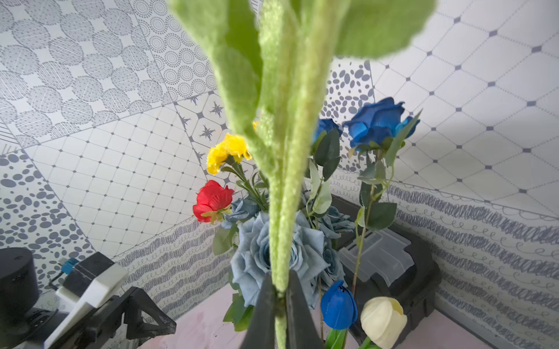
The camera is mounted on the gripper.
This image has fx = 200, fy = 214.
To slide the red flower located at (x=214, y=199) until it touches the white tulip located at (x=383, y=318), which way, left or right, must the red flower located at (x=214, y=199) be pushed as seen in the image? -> right
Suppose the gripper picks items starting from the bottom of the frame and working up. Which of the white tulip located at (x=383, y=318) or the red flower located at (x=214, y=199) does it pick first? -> the white tulip
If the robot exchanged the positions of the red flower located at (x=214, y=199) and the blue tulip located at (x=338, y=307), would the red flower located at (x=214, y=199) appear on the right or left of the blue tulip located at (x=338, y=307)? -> right
